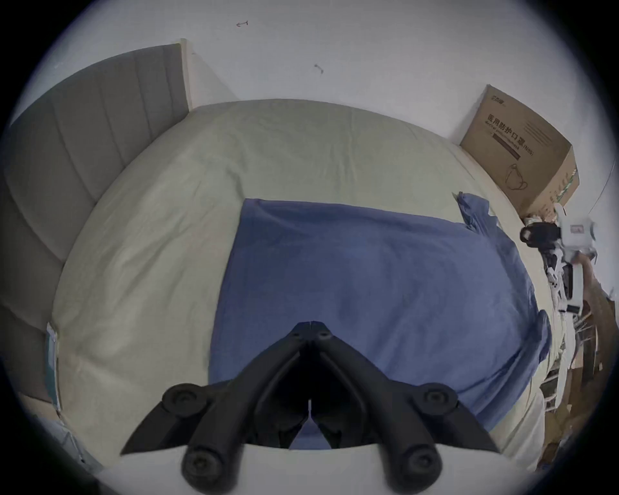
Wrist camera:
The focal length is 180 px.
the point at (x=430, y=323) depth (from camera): 17.4 centimetres.
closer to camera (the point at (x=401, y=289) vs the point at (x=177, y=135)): The point at (x=401, y=289).
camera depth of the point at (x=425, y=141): 55.0 centimetres.
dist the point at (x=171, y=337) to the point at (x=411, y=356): 24.8 centimetres.
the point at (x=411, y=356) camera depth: 15.2 centimetres.
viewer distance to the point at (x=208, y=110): 53.1 centimetres.
